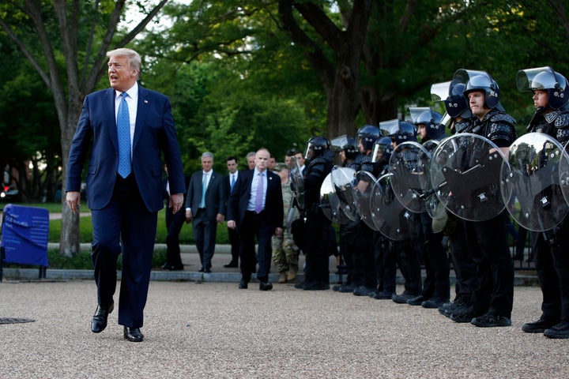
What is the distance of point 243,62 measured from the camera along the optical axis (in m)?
26.5

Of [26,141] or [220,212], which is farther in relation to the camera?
[26,141]

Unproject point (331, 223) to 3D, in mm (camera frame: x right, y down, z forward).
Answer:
(667, 476, 14000)

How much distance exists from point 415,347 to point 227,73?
21.2m

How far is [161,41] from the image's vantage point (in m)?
23.9

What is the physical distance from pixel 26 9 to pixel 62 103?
5.52 feet

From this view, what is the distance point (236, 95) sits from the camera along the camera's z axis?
27.9m

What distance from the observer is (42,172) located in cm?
6819

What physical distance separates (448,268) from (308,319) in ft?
6.53

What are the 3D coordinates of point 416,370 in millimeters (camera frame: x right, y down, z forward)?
(788, 1087, 5914)

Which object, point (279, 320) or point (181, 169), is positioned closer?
point (181, 169)

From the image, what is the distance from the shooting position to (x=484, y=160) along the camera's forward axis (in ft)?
26.3

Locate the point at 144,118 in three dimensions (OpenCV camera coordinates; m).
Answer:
(-1.03, -0.52, 7.26)

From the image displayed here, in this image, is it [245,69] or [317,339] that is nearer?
[317,339]

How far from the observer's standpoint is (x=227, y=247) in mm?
21266

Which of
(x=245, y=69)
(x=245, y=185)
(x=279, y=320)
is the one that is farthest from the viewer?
(x=245, y=69)

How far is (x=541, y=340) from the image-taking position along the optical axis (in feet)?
24.1

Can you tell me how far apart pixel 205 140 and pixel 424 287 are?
40211 millimetres

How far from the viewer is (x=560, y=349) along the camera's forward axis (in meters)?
6.86

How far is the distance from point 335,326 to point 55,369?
3.13 meters

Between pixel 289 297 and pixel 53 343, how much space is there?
206 inches

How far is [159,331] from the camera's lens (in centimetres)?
788

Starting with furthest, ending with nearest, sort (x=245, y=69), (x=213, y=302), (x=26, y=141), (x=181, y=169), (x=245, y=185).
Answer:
(x=26, y=141)
(x=245, y=69)
(x=245, y=185)
(x=213, y=302)
(x=181, y=169)
